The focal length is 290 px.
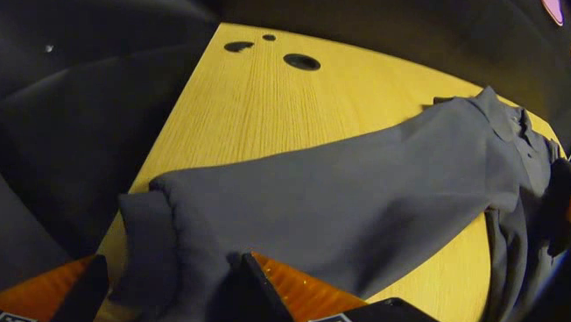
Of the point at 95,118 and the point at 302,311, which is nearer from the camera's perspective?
the point at 302,311

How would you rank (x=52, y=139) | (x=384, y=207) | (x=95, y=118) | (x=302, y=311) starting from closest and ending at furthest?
(x=302, y=311) → (x=384, y=207) → (x=52, y=139) → (x=95, y=118)

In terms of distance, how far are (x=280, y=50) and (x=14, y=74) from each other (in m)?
0.389

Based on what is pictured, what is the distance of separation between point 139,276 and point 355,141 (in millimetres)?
215

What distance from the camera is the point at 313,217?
0.619ft

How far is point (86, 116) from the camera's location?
1.054 ft

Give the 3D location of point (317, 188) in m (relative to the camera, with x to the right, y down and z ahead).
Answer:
(0.025, 0.023, 0.209)

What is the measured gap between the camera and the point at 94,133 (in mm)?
337

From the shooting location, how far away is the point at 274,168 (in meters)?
0.211

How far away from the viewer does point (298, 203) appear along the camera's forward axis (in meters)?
0.194

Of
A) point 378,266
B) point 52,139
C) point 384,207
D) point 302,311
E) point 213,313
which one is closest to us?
point 302,311

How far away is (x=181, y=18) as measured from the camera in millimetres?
382

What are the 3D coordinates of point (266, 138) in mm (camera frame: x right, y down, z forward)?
(-17, -23, 252)

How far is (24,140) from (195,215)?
1.009ft

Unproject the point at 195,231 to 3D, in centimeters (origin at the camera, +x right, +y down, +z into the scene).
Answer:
(-4.9, 4.7, 15.1)

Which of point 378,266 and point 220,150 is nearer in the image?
point 378,266

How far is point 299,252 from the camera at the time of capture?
167mm

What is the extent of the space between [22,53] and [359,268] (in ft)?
1.490

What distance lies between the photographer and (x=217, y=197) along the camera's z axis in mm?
177

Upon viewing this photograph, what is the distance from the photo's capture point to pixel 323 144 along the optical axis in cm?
26.3

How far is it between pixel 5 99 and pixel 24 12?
0.143m

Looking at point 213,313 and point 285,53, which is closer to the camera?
point 213,313

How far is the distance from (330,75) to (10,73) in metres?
0.440
